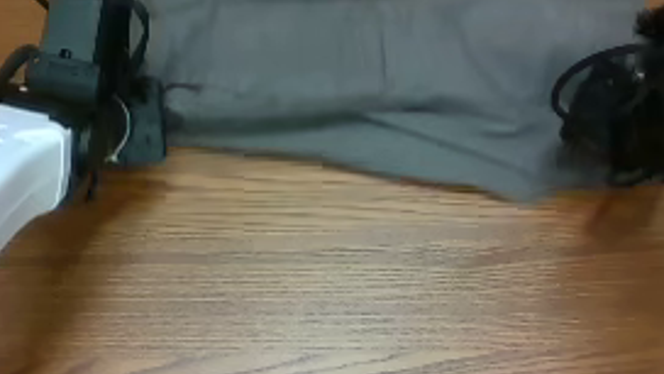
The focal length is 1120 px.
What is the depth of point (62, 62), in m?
0.739
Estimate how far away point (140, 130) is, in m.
0.864
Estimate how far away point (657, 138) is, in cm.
81.2
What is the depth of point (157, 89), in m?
0.859
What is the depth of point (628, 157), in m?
0.872
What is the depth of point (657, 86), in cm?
82.9
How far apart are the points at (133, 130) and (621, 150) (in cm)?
38.1
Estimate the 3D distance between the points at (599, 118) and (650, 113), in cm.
6.1
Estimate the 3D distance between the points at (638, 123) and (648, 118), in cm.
0.8
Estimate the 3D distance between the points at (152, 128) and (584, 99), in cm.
33.6
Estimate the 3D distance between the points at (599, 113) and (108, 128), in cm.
39.1
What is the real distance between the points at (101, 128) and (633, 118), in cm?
40.2
